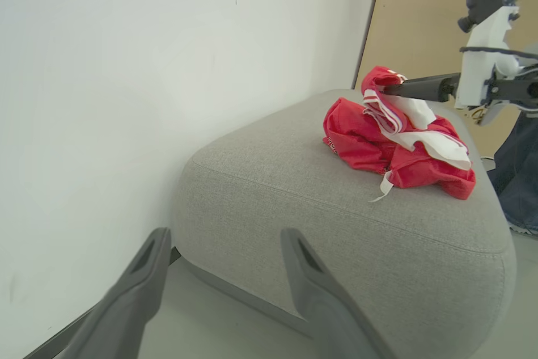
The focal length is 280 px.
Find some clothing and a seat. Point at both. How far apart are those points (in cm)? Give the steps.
Clothing: pixel (361, 142), depth ≈ 41.6 cm
Seat: pixel (378, 227), depth ≈ 36.8 cm
Gap in the image plane ≈ 12.2 cm
Depth gap = 41.6 - 36.8 = 4.8 cm
Straight-line distance = √(gap in the image plane² + depth gap²) = √(12.2² + 4.8²) = 13.1 cm
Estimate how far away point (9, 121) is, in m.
0.34
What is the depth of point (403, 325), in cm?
37.2
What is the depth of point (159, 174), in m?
0.59
